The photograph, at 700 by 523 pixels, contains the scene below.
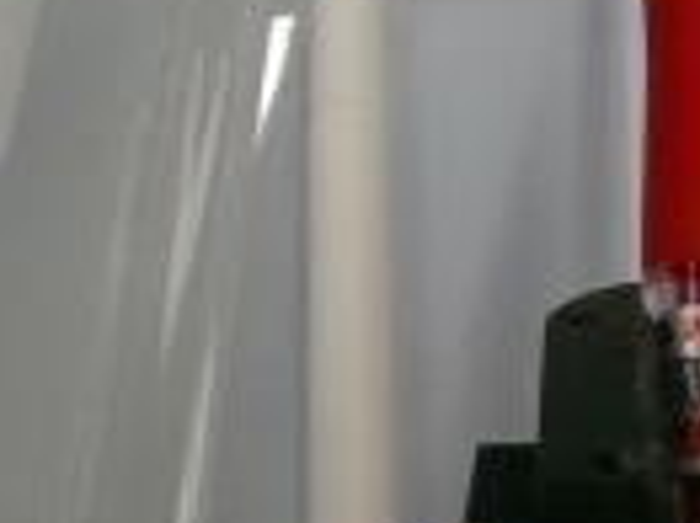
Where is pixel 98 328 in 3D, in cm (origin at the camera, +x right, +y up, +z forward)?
(-3.9, -1.1, 19.9)

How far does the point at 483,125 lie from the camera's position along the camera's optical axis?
20.1cm

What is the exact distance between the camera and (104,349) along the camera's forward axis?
0.198m

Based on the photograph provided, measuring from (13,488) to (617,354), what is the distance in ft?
0.403

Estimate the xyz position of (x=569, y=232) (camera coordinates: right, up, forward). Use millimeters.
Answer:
(36, 5, 190)

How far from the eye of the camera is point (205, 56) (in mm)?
219

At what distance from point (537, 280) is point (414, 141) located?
0.111 ft

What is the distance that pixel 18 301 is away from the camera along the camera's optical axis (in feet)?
0.600

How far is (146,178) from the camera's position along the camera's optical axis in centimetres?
21.0

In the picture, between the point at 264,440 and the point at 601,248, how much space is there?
0.062 meters

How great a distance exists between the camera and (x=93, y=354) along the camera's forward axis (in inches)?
7.79

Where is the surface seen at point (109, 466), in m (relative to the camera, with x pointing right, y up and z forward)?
(-0.036, -0.032, 0.190)

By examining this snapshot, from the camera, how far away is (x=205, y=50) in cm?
21.9

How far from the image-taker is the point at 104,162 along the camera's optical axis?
0.660ft

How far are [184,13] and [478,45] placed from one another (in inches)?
2.15

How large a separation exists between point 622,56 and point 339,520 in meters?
0.094

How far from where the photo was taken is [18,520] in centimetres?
18.5
